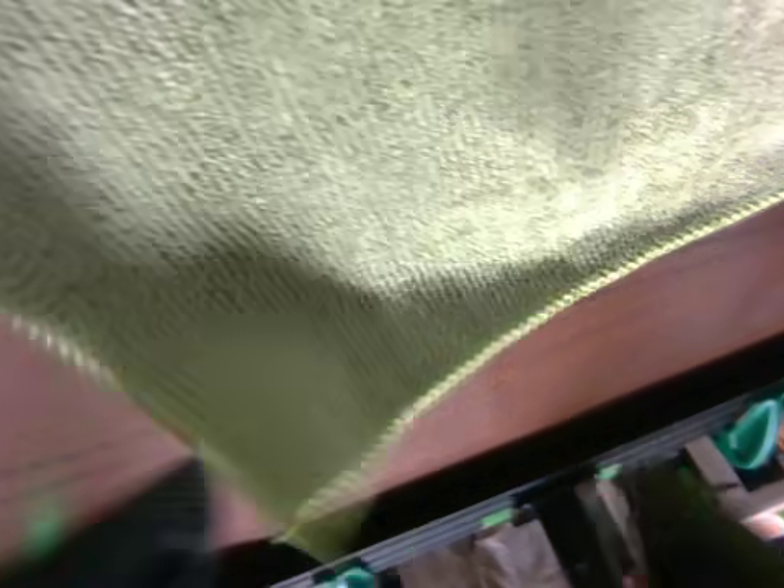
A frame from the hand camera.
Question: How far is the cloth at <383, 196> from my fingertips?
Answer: Something like 53 mm.

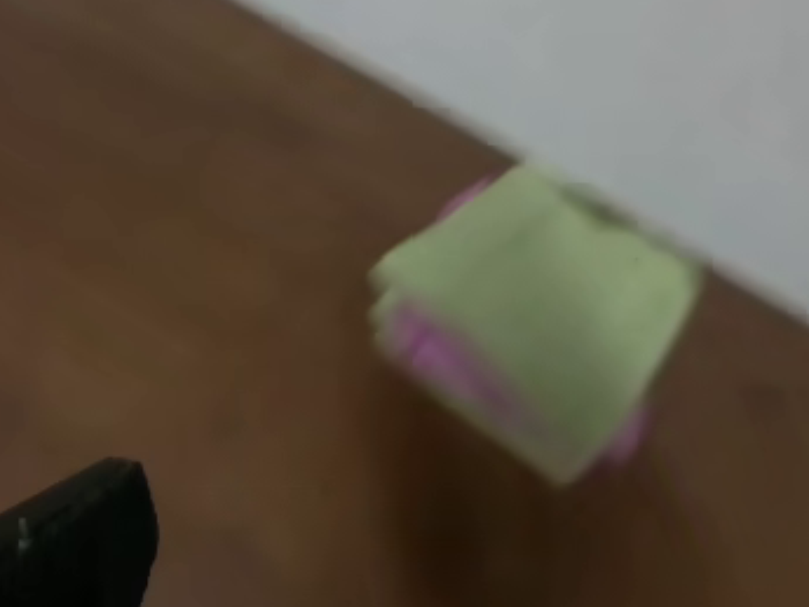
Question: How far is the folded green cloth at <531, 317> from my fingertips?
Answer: Something like 356 mm.

